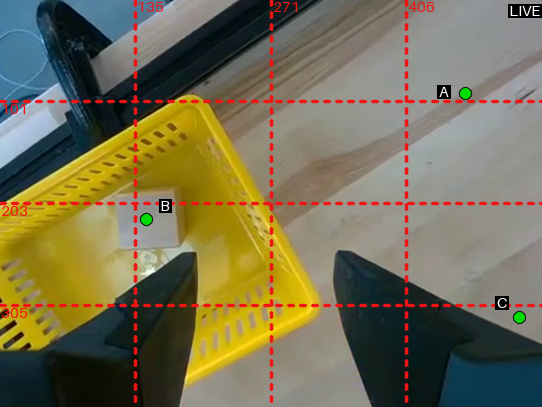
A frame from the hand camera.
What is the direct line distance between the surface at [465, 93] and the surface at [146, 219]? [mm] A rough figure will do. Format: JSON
{"value_mm": 184}

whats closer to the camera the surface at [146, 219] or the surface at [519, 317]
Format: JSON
{"value": "surface at [146, 219]"}

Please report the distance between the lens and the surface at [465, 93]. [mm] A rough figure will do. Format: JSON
{"value_mm": 222}

